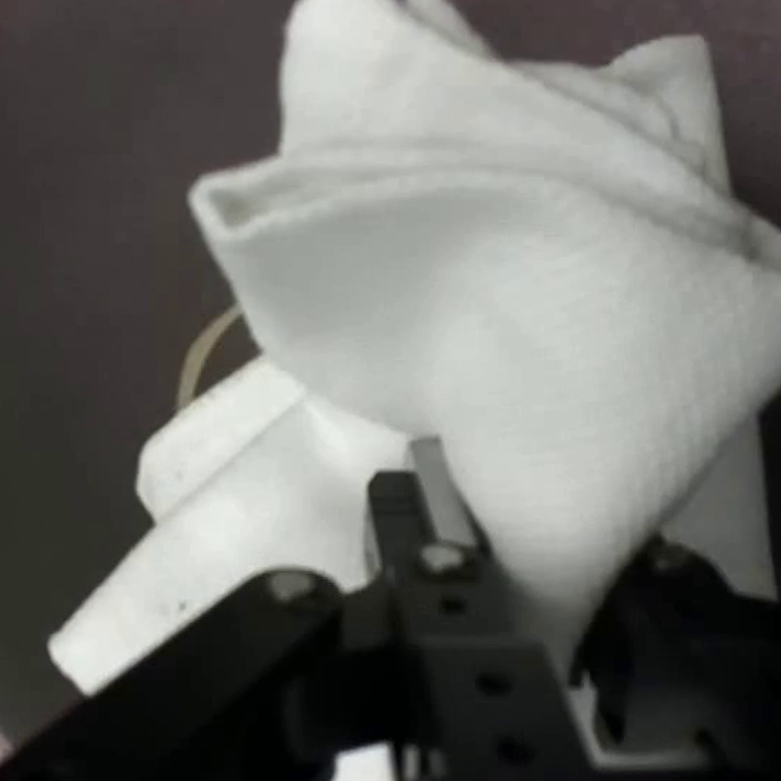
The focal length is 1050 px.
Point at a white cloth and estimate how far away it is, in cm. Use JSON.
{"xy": [517, 291], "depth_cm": 13.7}
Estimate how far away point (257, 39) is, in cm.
19.5
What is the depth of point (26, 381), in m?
0.23
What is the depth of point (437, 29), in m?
0.15
